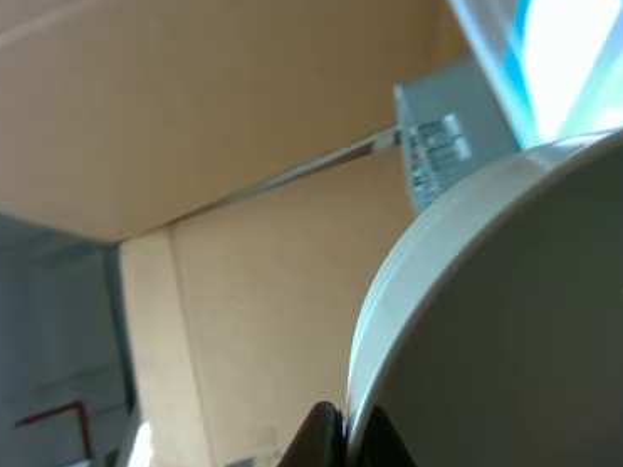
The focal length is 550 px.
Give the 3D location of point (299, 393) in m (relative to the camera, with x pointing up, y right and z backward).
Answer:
(-0.312, -0.021, -1.063)

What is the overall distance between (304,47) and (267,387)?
0.65m

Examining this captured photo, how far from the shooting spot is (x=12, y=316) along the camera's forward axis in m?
2.84

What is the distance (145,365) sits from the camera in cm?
112.7

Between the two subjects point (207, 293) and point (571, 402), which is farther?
point (207, 293)

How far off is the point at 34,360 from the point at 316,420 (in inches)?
126.08

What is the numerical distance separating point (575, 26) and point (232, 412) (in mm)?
938

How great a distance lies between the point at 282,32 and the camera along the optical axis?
0.69 m

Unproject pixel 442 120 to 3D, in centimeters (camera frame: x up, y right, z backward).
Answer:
(13.4, 15.5, -63.4)

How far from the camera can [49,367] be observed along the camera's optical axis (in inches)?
116.17

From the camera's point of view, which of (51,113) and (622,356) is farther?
(51,113)

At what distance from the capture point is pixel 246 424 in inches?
42.10

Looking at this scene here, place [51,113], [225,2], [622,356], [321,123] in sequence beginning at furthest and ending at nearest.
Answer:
[321,123], [51,113], [225,2], [622,356]

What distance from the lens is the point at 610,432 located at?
125mm

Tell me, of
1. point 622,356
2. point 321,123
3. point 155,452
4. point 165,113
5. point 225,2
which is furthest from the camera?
point 155,452

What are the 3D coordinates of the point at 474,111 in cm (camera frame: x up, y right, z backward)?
(14.3, 19.2, -62.8)

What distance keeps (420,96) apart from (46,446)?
9.548ft

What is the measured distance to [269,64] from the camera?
2.405 ft

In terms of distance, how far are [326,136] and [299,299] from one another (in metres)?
0.34

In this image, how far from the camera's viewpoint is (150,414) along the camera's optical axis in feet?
3.64

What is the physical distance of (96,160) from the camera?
81.5 centimetres

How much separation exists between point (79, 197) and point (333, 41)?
0.47m

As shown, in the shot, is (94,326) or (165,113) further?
(94,326)
